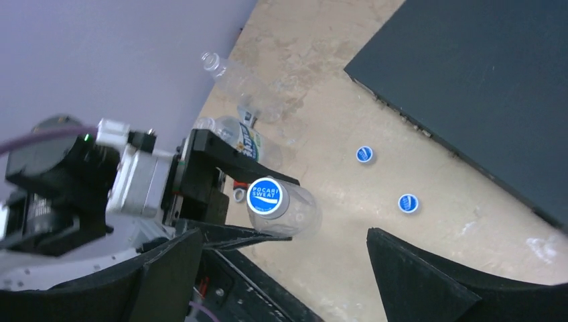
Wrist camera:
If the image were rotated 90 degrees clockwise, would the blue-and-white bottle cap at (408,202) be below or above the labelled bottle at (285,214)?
below

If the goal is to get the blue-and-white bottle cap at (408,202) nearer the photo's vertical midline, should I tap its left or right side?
right

